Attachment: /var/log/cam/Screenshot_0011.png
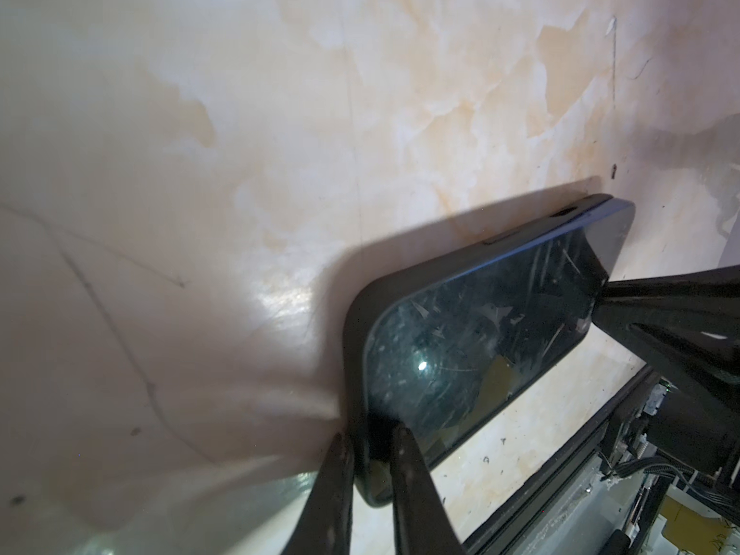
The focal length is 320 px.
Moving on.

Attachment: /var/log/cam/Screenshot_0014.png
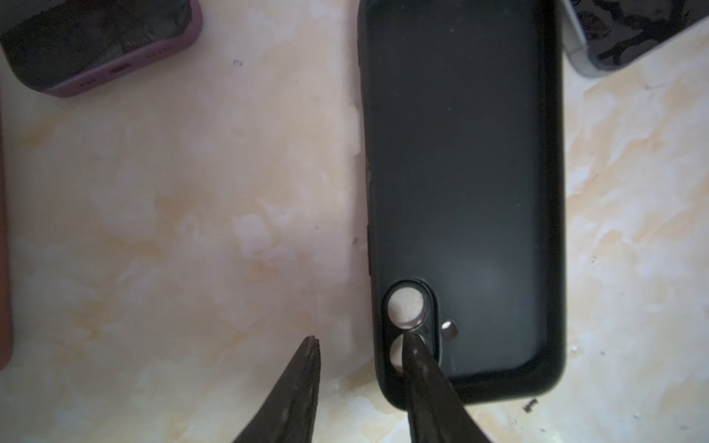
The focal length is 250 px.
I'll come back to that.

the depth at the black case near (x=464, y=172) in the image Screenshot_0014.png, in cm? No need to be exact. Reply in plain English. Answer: About 10 cm from the camera.
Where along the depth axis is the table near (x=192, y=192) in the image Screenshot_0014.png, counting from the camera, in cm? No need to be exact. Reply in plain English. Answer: 10 cm.
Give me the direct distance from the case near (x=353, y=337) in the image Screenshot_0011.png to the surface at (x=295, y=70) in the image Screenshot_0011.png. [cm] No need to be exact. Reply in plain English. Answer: About 5 cm, straight-line.
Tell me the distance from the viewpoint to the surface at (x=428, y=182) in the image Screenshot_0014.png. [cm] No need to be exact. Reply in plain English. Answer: It's roughly 10 cm from the lens.
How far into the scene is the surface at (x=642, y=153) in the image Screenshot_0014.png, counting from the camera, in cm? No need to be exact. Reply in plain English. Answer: 10 cm from the camera.
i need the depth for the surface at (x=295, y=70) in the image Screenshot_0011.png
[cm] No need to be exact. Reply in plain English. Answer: 6 cm from the camera.
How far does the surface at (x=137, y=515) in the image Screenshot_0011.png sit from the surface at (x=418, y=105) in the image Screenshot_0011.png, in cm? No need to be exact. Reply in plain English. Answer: About 10 cm.
